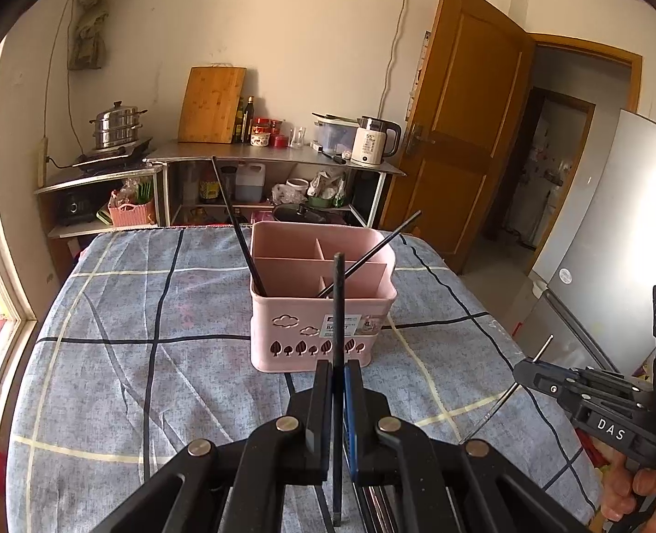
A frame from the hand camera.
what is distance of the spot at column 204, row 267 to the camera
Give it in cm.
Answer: Around 44.5 cm
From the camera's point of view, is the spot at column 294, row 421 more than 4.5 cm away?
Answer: Yes
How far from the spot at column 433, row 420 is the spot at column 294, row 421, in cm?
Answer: Around 27.2 cm
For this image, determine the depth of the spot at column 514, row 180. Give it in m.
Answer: Around 2.733 m
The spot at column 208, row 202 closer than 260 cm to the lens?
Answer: Yes
